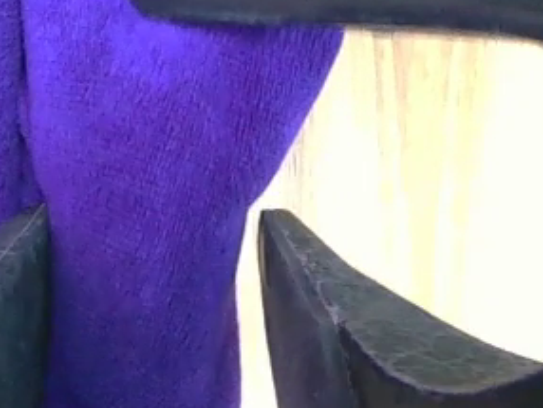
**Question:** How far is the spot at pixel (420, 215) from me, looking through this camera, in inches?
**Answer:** ~8.5 inches

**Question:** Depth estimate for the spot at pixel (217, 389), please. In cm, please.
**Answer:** ~14.7 centimeters

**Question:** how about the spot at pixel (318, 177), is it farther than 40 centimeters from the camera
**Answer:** no

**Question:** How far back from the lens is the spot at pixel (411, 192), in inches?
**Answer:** ~8.3 inches

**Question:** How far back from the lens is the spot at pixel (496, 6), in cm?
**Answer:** ~9.0 centimeters

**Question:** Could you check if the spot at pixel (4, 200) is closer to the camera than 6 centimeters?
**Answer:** no

